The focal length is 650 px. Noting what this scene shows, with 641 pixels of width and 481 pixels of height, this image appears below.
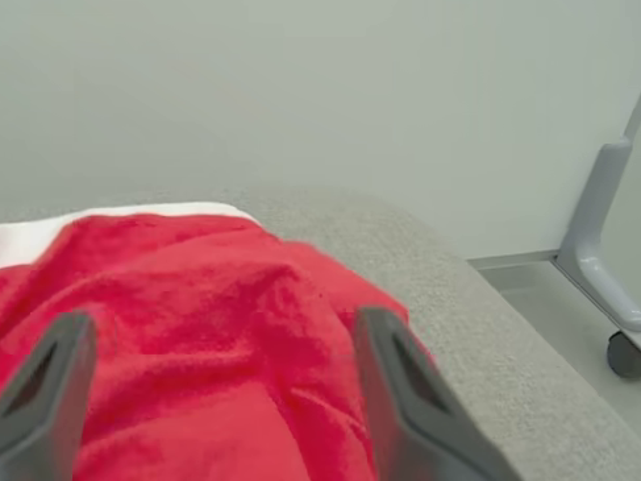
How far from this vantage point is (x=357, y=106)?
73.1 cm

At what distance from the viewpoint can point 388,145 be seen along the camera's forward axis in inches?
30.63

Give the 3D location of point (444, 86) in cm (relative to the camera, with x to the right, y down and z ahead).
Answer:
(13.3, -16.8, 76.1)

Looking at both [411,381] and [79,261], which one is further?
[79,261]

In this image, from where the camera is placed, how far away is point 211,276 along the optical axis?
0.702 ft

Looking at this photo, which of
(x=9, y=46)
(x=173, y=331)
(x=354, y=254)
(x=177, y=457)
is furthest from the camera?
(x=9, y=46)

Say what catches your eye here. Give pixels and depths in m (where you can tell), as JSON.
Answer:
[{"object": "garment", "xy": [173, 398], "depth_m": 0.184}, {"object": "caster", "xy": [631, 355]}]

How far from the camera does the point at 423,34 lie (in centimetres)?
71.4

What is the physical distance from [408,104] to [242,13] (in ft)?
0.736

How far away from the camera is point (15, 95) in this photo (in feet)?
1.892

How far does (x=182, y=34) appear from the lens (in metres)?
0.611

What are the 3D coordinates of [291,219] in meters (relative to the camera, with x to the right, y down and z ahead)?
(-0.018, -0.012, 0.399)

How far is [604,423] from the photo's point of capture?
28.5cm

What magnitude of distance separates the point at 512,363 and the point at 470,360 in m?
0.019

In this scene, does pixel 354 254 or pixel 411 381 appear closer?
pixel 411 381

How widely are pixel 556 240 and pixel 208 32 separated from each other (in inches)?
23.40

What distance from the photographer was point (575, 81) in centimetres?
82.6

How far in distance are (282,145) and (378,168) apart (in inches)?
5.07
